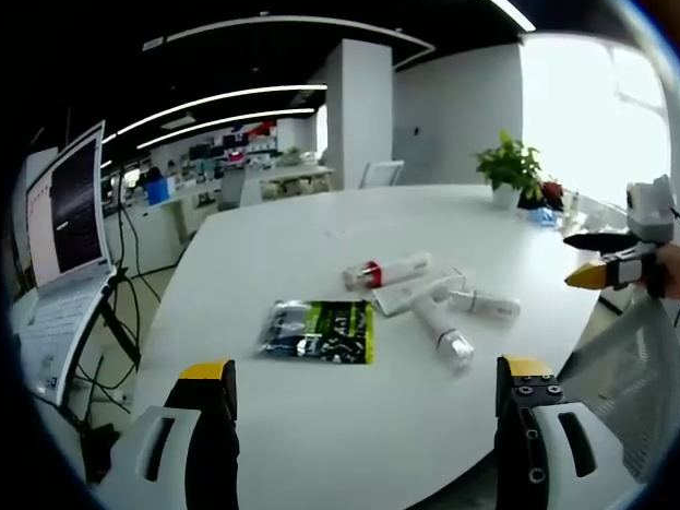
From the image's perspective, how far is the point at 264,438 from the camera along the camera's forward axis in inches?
6.58

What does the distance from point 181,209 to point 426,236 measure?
2.84 meters

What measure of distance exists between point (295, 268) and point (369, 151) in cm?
265.8

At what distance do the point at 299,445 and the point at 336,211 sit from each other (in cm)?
76.3

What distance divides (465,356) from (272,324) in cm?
26.7

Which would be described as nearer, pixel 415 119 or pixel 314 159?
pixel 415 119

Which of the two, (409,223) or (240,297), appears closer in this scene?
(240,297)

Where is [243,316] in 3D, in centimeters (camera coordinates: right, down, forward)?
(-15.8, 9.7, 34.3)

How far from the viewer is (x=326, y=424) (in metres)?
0.18

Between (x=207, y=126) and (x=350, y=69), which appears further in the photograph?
(x=207, y=126)

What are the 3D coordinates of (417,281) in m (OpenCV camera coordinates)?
(0.139, 0.047, 0.398)

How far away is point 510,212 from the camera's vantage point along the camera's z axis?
0.83 m

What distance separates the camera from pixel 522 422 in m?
0.04

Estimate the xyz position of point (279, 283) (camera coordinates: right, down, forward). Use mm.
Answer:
(-115, 53, 428)

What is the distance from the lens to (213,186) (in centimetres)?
233.1

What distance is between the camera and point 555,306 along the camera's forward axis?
282 millimetres

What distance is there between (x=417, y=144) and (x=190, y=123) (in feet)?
17.91

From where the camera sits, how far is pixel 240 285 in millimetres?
425

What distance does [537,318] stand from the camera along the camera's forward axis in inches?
10.60

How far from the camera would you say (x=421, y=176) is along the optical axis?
309.0 centimetres

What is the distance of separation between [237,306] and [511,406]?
0.40 m

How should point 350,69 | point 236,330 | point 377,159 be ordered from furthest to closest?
1. point 377,159
2. point 350,69
3. point 236,330

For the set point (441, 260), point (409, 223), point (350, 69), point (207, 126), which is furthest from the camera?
point (207, 126)
